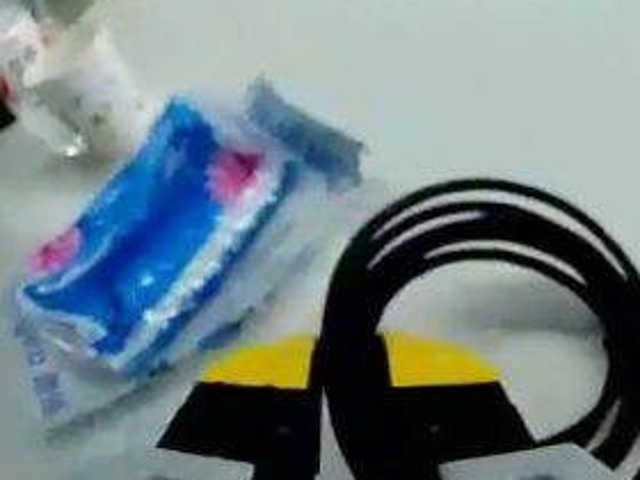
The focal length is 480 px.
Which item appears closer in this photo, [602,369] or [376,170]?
[602,369]

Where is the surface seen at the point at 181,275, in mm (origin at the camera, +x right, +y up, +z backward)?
(-61, -18, -212)

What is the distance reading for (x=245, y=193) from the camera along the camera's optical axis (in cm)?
22.8

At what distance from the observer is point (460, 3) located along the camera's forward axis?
0.883 feet

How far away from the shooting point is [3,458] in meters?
0.207

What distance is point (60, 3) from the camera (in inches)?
135.45

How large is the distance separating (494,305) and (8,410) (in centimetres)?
25.7

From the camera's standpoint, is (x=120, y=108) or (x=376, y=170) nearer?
(x=376, y=170)

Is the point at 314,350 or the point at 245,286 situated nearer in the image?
the point at 314,350

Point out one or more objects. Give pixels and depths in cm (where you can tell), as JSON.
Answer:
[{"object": "tissue pack", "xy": [152, 232], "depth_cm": 21.9}, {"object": "coiled black cable", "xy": [540, 314]}]

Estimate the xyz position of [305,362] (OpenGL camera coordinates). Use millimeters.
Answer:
(-3, -25, -98)

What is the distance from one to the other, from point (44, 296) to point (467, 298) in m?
0.181

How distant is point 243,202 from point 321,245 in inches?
1.71

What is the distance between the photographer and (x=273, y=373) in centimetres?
9.2

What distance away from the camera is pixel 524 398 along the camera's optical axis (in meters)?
0.147

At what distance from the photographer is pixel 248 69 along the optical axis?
1.029ft

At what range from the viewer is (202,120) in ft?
0.741

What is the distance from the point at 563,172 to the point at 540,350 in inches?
3.03
